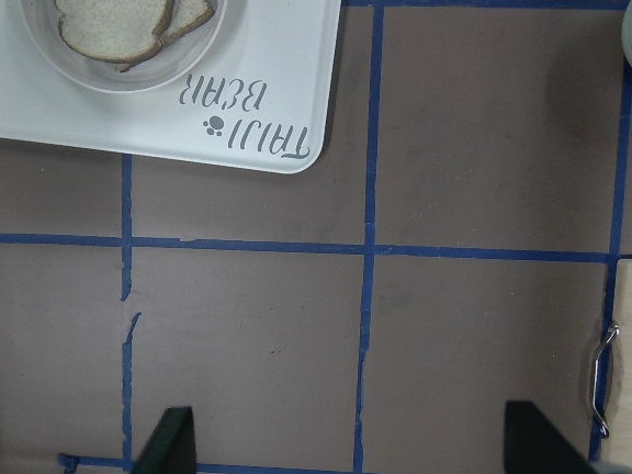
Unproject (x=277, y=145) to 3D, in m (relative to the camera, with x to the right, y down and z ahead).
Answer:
(-0.038, -0.090, 0.500)

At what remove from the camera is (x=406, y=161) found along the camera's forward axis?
498mm

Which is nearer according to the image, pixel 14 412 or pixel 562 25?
pixel 562 25

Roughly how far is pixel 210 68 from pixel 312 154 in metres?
0.13

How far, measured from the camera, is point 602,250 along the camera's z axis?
0.50 metres

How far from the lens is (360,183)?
50.2 cm

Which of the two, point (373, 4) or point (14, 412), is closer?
point (373, 4)

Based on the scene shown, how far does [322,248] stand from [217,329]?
0.444 feet

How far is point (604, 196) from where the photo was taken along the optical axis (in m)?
0.49

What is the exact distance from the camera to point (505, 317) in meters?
0.51

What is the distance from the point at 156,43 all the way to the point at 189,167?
0.387 feet

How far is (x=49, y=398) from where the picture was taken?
53.6cm

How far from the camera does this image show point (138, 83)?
0.50 metres

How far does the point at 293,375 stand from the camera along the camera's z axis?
52.5 cm

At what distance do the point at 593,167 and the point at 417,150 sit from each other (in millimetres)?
168

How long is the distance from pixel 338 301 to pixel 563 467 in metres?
0.40

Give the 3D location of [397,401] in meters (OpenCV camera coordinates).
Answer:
(0.083, 0.167, 0.524)

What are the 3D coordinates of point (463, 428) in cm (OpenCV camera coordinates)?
(15.0, 19.5, 52.4)

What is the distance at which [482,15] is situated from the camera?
48.0 centimetres

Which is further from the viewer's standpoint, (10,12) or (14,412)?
(14,412)

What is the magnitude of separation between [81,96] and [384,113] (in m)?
0.30
